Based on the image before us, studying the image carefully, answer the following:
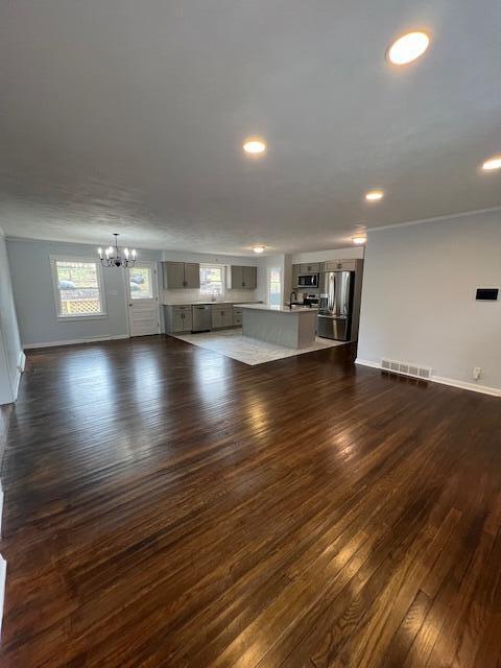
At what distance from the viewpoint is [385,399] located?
3631 millimetres

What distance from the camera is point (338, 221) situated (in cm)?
430

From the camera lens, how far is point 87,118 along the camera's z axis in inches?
63.9

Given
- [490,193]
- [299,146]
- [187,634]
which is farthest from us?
[490,193]

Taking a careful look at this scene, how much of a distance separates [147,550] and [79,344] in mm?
6354

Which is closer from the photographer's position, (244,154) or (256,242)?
(244,154)

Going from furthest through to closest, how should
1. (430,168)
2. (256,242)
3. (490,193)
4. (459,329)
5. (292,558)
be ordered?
(256,242) > (459,329) > (490,193) > (430,168) > (292,558)

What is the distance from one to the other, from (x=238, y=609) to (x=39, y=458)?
2.18 meters

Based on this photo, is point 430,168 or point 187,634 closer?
point 187,634

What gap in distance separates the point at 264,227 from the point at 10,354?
4.40m

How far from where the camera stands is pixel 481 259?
12.2ft

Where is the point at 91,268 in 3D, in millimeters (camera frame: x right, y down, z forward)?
(-4068, -1667, 6867)

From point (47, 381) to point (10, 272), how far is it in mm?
3231

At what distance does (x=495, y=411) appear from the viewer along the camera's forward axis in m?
3.29

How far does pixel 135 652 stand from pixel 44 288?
7107mm

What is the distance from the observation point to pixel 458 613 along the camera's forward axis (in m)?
1.28

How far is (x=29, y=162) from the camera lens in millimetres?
2201

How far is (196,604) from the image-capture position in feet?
4.30

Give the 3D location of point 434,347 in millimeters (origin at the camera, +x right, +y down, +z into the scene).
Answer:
(2930, 207, 4273)

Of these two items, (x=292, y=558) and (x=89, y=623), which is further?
(x=292, y=558)

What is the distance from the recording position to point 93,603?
1314 millimetres

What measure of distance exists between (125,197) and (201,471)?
3032mm

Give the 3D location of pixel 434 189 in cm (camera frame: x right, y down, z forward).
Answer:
(194, -153, 284)
